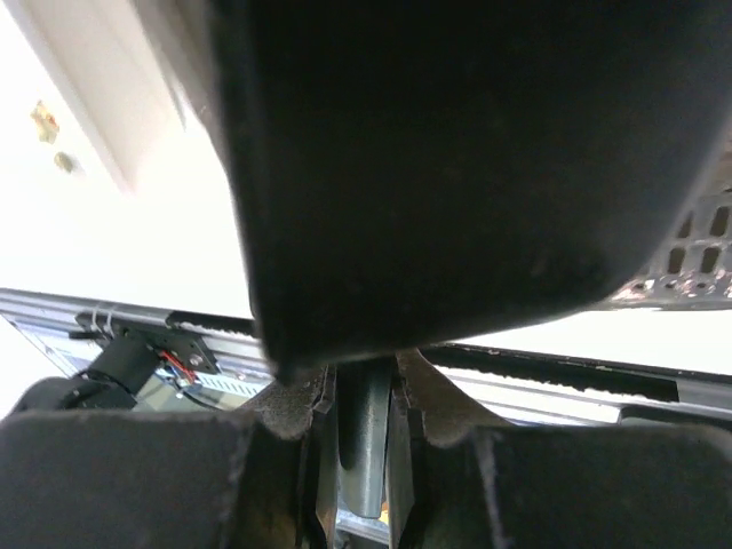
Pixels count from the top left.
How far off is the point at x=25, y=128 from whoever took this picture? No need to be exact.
35 centimeters
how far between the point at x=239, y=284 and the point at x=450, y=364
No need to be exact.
20 centimeters
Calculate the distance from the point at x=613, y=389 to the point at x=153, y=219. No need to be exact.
39 centimeters
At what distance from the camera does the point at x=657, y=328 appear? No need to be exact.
28 centimeters
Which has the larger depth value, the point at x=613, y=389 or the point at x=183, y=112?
the point at x=613, y=389
